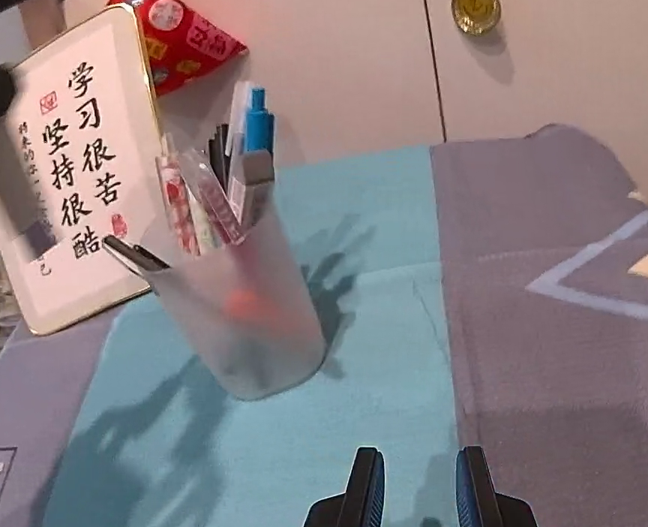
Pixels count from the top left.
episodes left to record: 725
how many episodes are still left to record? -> 725 episodes
How far away from the viewer does the frosted pen cup seen at (247, 309) sit? (in centimetres) A rough figure will do. -> Approx. 21 centimetres
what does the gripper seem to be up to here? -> maybe handling pens or the pen holder
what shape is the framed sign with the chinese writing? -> rectangle with rounded corners
distance the frosted pen cup seen at (247, 309) and the spot at pixel (366, 41)
(in centimetres) A rough figure will do. -> Approx. 44 centimetres
Of the spot at pixel (366, 41) and the spot at pixel (226, 341), which sits deeper in the scene? -> The spot at pixel (366, 41)
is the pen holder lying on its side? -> no, it's standing upright.
